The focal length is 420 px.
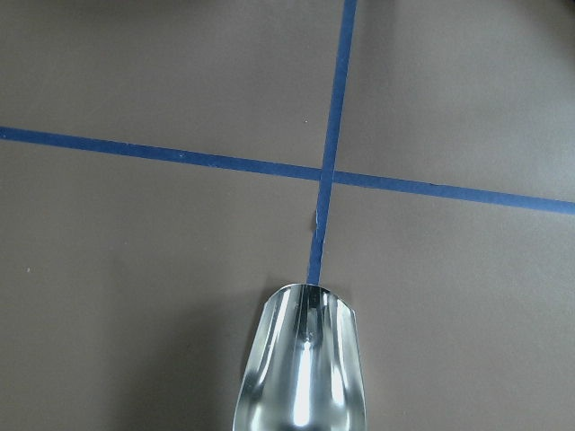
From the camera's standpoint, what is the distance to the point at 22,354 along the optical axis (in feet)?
1.08

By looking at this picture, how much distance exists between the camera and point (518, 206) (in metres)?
0.34

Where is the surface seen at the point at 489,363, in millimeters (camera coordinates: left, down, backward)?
(-167, 124, -345)

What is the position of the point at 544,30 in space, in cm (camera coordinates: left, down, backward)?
(-21.4, -15.4, -34.5)

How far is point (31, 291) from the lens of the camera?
1.078 ft

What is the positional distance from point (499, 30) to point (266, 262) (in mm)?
273

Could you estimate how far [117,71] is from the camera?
330mm

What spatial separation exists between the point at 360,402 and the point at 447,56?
0.940ft

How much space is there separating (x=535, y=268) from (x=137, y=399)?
344mm

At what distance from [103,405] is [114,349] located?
0.04m

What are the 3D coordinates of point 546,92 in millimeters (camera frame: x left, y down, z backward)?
(-215, -102, -346)

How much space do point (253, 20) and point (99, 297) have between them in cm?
25.5

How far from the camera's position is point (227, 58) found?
334mm

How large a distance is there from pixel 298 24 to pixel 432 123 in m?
0.14

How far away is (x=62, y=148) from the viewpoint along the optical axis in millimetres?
329

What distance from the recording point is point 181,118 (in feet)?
1.09

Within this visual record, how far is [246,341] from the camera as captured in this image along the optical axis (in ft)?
1.10

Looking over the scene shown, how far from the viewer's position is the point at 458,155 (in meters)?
0.34
